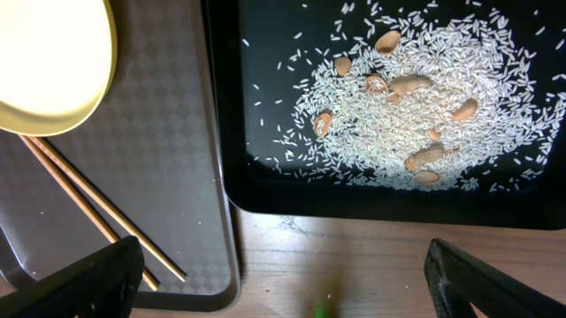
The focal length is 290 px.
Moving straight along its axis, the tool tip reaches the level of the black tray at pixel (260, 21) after 16.9cm.
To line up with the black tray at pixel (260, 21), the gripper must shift left.
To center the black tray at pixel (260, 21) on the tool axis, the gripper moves 1.6cm to the left and 7.5cm up.
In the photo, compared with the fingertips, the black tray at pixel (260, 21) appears higher.
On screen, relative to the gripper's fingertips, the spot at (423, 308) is lower.
